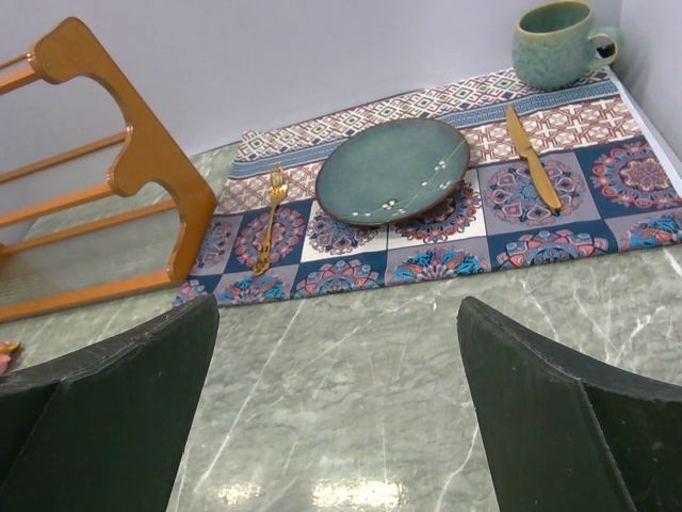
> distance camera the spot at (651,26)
517mm
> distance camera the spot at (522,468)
92mm
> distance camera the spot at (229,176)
732mm
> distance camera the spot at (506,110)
597mm
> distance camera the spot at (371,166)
604mm
